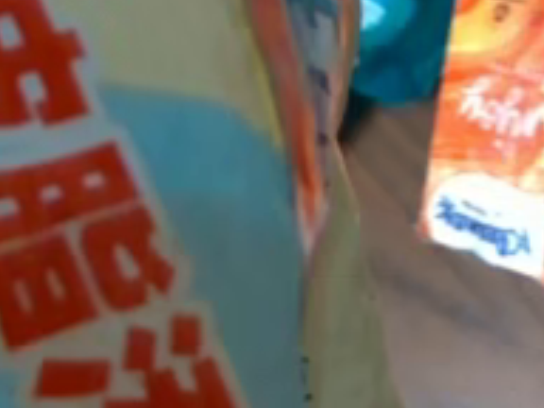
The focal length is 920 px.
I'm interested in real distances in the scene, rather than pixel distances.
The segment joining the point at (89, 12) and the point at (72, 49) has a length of 0.003 metres.
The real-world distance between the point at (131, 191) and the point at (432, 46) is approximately 0.229 metres.
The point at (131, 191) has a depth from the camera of 0.061 metres.
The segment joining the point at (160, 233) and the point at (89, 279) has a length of 0.006 metres.
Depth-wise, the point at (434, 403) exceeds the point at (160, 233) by 0.225 metres.
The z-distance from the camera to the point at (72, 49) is 0.062 metres.
